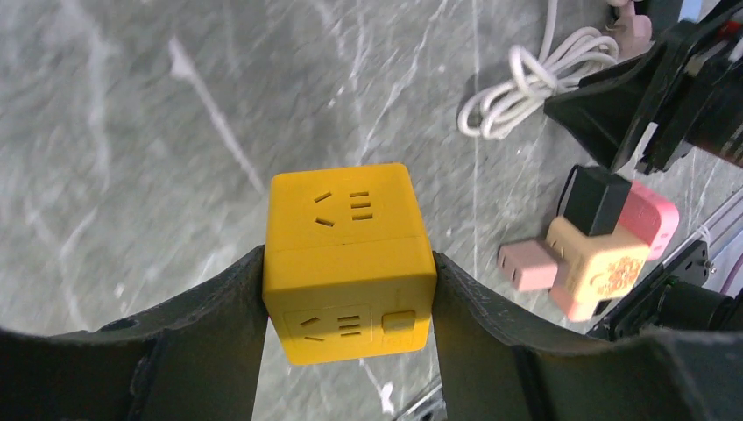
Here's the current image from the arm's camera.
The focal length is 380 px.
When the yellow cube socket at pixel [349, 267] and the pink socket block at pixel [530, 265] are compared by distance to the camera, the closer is the yellow cube socket.
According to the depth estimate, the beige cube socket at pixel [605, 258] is 0.297 m from the camera.
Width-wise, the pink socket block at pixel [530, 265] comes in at 0.048 m.
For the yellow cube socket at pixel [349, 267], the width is 0.057 m.
